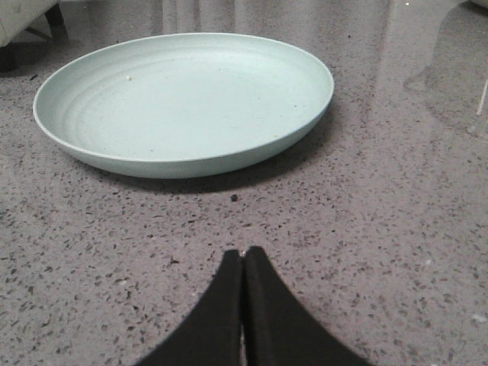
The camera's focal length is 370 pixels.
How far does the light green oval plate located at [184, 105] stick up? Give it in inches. It's 1 inch tall.
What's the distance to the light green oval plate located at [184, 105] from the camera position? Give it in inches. Around 11 inches.
